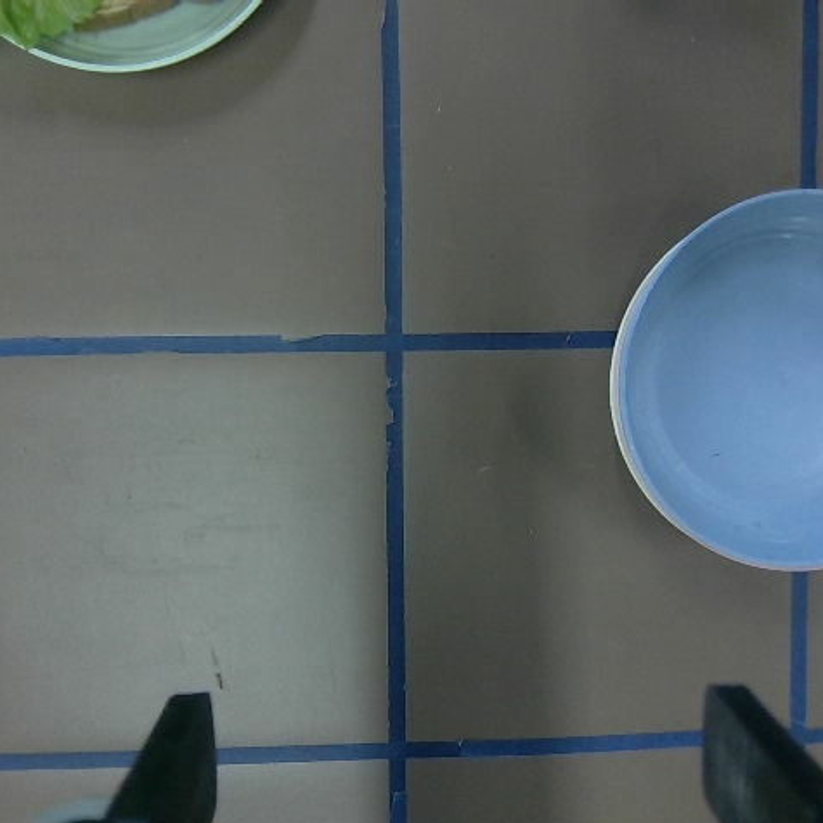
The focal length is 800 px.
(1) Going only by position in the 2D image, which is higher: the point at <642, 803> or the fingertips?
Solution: the fingertips
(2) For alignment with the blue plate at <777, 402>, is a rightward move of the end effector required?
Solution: yes
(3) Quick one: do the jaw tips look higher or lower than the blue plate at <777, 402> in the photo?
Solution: lower
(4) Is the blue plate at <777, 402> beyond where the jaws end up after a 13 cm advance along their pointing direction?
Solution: yes
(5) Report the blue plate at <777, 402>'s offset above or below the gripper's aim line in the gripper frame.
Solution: up by 3.2 cm
